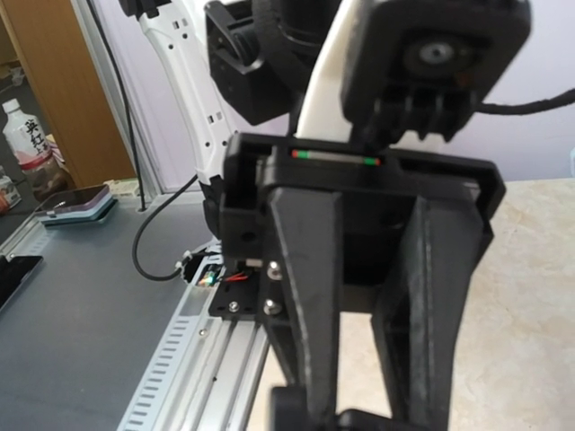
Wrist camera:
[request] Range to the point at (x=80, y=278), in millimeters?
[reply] 659 mm
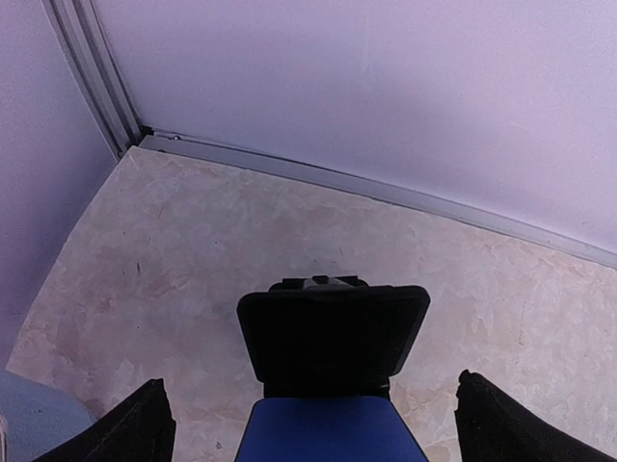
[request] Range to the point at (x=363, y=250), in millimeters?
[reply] 255 mm
